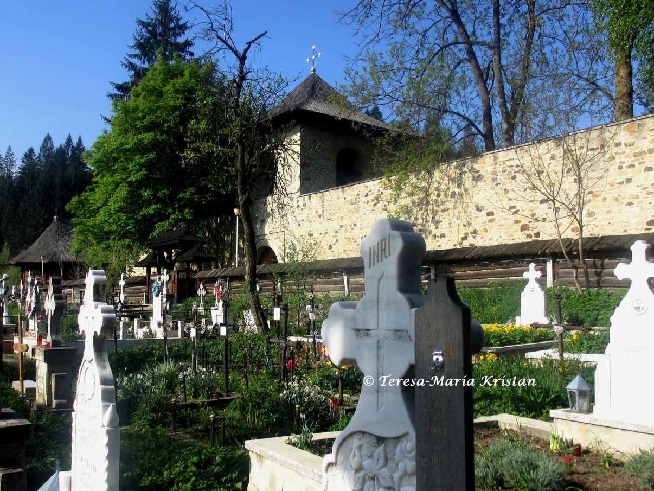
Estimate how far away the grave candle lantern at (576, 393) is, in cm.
544.9
